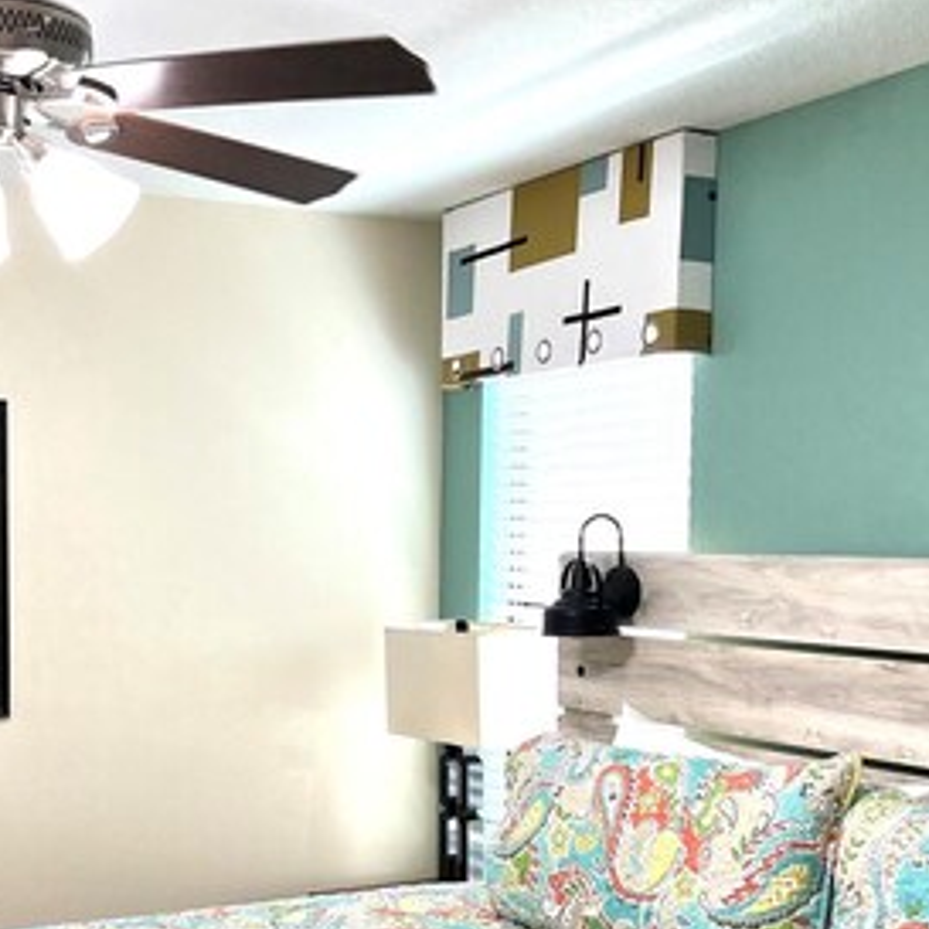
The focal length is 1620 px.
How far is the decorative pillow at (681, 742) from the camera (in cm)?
355.5
